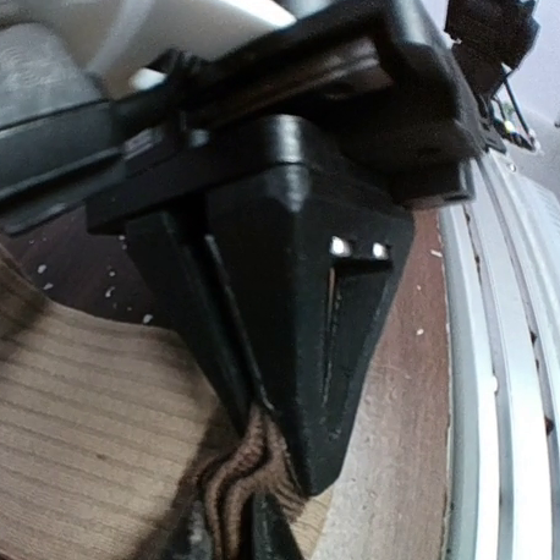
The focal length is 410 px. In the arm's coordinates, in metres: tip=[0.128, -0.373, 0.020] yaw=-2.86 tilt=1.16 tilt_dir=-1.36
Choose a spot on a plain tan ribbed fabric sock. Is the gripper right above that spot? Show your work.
Plain tan ribbed fabric sock: at (49, 429)
Where the gripper would land: (226, 519)
Offset right in the image: about -0.052 m
Offset up in the image: about 0.020 m
Image right, in the arm's axes = (cos(yaw), sin(yaw)) = (cos(-2.86), sin(-2.86)) = (-0.961, -0.278)
Image up, in the arm's axes = (-sin(yaw), cos(yaw)) = (0.278, -0.961)
Move = offset right * image right + offset up * image up = -0.052 * (-0.961, -0.278) + 0.020 * (0.278, -0.961) = (0.056, -0.005) m
Goal = tip + move = (0.128, -0.373) + (0.056, -0.005) = (0.184, -0.378) m
Length of the move = sqrt(0.056^2 + (-0.005)^2) = 0.056 m
Lined up (within 0.02 m)? 0.056 >= 0.02, so no
